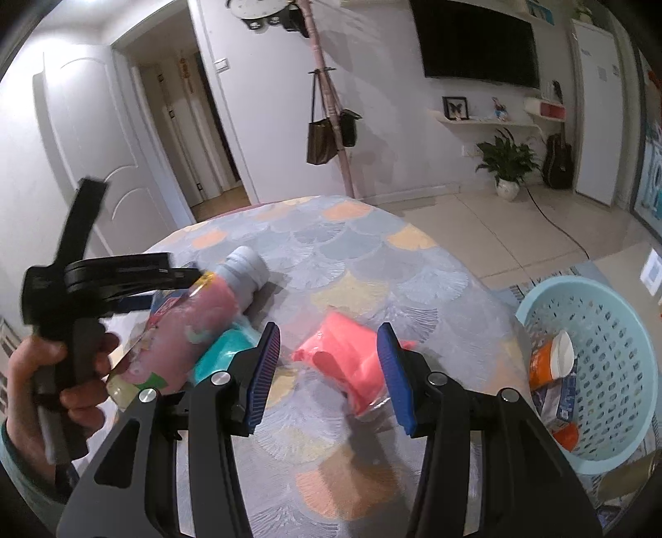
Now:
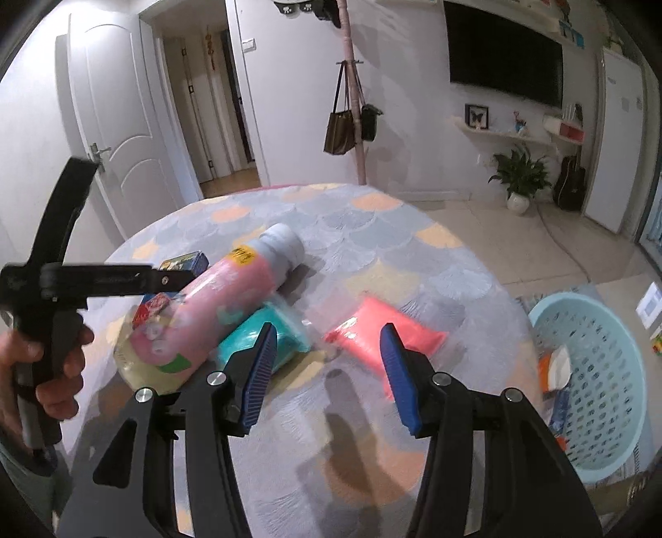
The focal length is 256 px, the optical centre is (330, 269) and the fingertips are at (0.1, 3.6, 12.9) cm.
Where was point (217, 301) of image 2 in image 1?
[184, 325]
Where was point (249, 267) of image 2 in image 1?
[213, 291]
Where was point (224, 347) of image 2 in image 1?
[199, 369]
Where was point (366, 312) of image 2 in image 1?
[333, 326]
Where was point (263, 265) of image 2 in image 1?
[226, 288]
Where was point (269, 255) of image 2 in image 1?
[232, 278]
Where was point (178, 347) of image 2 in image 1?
[153, 367]
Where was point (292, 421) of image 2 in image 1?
[268, 438]
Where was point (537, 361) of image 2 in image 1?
[529, 355]
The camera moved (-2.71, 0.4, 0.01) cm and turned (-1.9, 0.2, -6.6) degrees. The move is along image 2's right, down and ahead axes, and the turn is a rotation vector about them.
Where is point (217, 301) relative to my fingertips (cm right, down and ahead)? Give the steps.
Same point in image 1: (184, 325)
Lens distortion: too large to triangulate
Depth ≈ 15.6 cm
Right of the camera ≈ -7.5 cm
Down from the camera ≈ 2.1 cm
Offset = (right, down, depth) − fingertips = (-7.5, 2.1, 15.6) − (0.1, 3.6, 12.9) = (-7.6, -1.5, 2.7) cm
Would the fingertips close on that exact spot? no
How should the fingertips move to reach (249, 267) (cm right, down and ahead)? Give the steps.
Same point in image 1: (213, 291)
Lens distortion: too large to triangulate
Depth ≈ 17.5 cm
Right of the camera ≈ -5.7 cm
Down from the camera ≈ -0.1 cm
Offset = (right, down, depth) − fingertips = (-5.7, -0.1, 17.5) − (0.1, 3.6, 12.9) = (-5.8, -3.7, 4.6) cm
Would the fingertips close on that exact spot? no
